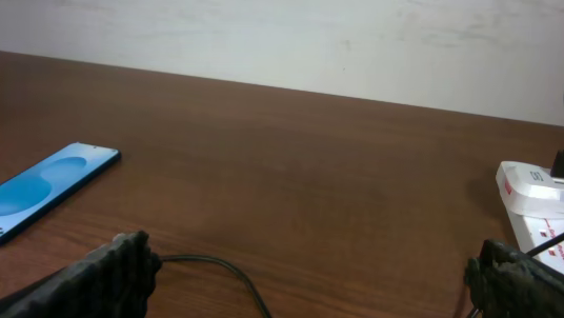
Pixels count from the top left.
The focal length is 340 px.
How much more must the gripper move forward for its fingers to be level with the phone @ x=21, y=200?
The phone @ x=21, y=200 is 20.5 centimetres ahead.
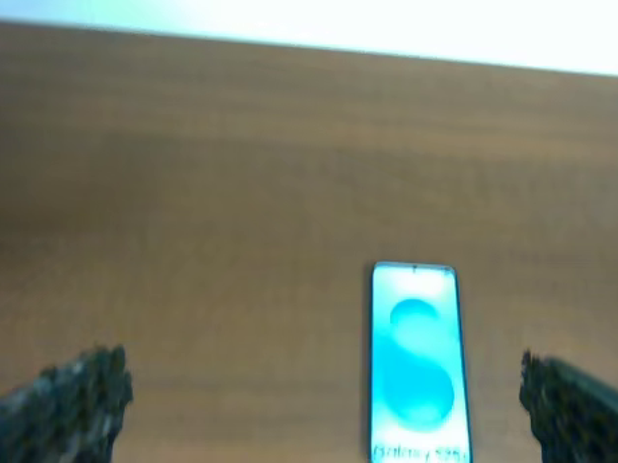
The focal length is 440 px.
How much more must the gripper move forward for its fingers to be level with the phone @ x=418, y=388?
The phone @ x=418, y=388 is 17.0 centimetres ahead.
